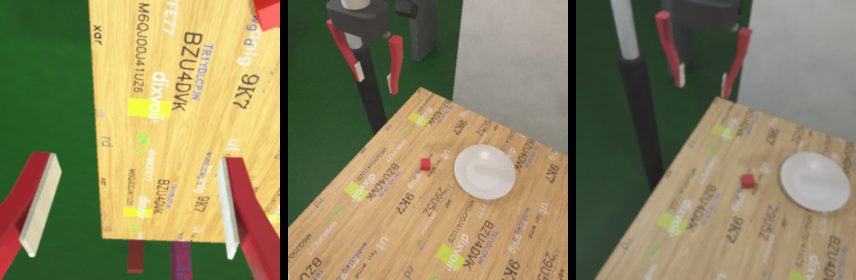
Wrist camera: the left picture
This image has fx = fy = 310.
Distance from the claw tips to the cube is estimated at 22.9 centimeters.
